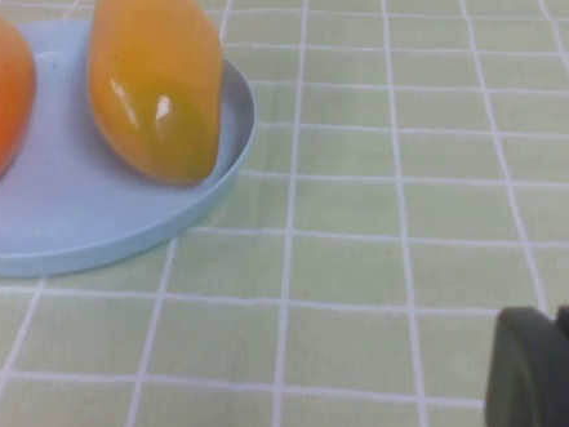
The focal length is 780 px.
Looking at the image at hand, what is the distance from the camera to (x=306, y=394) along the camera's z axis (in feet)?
0.941

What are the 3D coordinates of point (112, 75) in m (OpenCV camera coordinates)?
(-0.077, -0.062, 0.349)

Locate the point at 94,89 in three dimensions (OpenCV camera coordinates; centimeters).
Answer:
(-8.6, -5.6, 35.4)

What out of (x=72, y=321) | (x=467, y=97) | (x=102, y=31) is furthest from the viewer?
(x=467, y=97)

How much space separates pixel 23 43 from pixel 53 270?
149mm

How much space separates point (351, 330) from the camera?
31.2cm

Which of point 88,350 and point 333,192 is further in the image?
point 333,192

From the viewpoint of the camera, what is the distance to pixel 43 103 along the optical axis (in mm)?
439

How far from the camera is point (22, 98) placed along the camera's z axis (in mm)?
377

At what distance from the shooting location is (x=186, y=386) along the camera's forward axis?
0.944 feet

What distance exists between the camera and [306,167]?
15.72 inches

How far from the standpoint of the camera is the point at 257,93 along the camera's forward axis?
45.6cm

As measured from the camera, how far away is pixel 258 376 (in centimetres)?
29.2

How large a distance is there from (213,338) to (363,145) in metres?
0.155

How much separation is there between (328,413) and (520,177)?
0.178 metres

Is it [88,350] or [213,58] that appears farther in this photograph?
[213,58]

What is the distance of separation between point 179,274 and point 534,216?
0.550 ft

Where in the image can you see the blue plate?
[67, 219]
